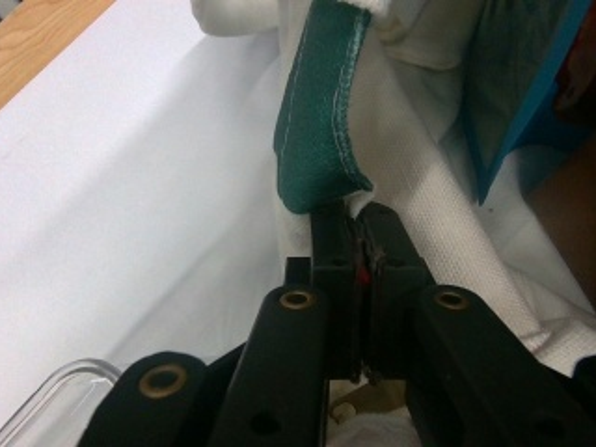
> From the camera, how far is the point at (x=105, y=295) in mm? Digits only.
168
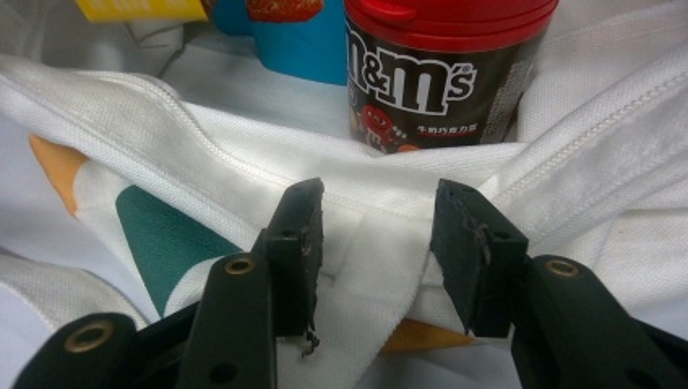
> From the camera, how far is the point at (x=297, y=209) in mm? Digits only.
79
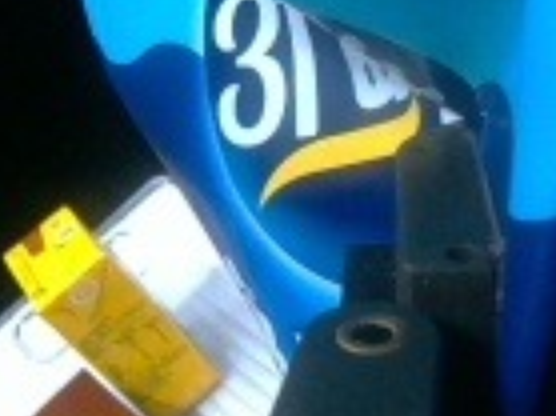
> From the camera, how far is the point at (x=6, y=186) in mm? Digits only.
1259
